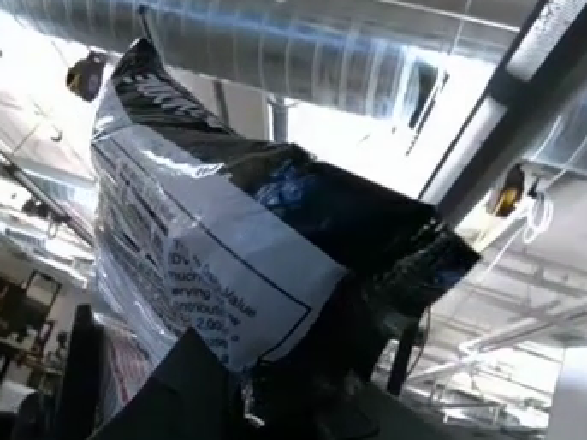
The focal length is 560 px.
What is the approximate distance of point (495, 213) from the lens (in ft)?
11.91

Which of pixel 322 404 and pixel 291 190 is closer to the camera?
pixel 322 404

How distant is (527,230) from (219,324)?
4.21 m

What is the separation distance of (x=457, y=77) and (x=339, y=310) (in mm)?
2315

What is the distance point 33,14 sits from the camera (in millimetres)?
2568

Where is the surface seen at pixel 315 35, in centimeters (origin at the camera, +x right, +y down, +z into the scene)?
(7.7, -73.8, 229.5)

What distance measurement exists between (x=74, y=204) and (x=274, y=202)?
546.0 cm

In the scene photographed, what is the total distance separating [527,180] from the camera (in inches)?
144.17

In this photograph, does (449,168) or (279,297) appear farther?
(449,168)

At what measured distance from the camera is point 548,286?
4.82 m

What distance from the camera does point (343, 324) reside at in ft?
0.30

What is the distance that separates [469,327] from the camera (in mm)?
5801

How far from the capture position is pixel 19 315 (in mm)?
5389

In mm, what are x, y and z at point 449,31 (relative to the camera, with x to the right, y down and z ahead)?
(569, -706, 2242)

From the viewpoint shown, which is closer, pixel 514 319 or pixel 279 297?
pixel 279 297

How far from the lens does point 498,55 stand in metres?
2.21

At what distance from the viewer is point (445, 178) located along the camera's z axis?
2.29 m

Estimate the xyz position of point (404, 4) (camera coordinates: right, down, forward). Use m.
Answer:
(0.420, -0.843, 2.311)

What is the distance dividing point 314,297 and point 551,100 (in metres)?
1.75

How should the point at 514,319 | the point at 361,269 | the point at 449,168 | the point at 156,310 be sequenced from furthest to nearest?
1. the point at 514,319
2. the point at 449,168
3. the point at 156,310
4. the point at 361,269

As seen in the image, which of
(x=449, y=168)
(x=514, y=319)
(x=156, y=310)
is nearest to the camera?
(x=156, y=310)

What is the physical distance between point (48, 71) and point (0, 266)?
9.057 ft

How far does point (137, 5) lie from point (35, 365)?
13.981ft
